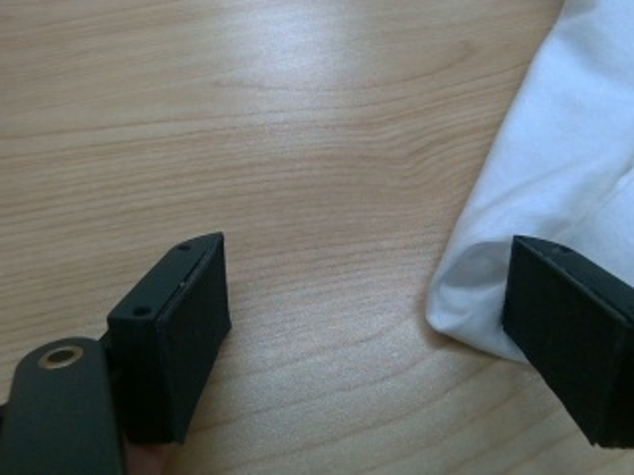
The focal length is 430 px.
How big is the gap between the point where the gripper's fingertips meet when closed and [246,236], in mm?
34

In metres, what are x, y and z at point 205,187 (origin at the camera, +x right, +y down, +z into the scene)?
(-0.033, -0.015, 0.129)

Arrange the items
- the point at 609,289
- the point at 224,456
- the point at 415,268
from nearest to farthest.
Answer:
the point at 609,289
the point at 224,456
the point at 415,268

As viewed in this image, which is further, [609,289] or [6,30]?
[6,30]

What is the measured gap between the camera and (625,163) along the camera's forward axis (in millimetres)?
114

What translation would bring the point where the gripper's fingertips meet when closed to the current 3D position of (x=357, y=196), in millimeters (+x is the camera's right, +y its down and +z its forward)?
(-1, -20, 15)

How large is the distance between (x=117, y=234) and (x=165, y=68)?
69 mm

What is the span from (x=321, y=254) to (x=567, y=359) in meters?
0.064

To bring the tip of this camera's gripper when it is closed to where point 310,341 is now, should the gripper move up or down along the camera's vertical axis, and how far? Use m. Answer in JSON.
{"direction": "down", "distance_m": 0.018}

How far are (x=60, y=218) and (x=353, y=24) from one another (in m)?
0.126

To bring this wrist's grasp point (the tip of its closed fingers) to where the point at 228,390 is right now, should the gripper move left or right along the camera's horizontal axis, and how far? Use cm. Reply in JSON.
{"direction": "left", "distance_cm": 3.3}

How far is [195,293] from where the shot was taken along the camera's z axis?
0.250 ft

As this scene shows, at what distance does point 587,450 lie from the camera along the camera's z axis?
9.3cm

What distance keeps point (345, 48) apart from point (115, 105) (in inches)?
3.32

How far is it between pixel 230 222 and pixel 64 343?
0.061m

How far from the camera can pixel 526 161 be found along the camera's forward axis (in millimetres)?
118

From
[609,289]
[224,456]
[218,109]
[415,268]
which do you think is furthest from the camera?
[218,109]

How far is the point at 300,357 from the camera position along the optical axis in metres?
0.104

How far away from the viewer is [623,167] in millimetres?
113

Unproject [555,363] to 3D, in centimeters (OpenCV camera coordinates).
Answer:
(4.3, 2.3, 7.6)

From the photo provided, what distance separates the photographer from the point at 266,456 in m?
0.093

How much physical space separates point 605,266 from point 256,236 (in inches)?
3.43

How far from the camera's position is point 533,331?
83 millimetres

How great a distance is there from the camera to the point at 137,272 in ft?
0.376

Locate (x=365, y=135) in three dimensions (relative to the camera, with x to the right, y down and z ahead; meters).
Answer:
(0.016, -0.033, 0.140)

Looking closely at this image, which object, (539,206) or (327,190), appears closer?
(539,206)

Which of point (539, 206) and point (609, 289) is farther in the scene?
point (539, 206)
